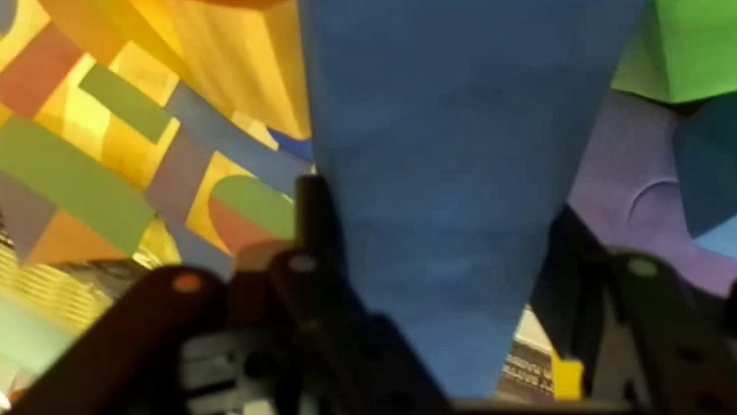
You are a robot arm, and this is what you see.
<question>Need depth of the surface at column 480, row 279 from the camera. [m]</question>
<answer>0.156 m</answer>
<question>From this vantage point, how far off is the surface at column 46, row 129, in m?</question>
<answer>0.202 m</answer>
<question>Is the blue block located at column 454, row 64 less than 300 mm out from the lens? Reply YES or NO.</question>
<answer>YES</answer>
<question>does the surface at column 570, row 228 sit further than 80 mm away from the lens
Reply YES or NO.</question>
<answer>YES</answer>
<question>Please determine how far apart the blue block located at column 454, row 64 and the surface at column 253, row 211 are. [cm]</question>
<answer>11.8 cm</answer>
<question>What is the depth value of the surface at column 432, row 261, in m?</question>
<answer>0.153 m</answer>
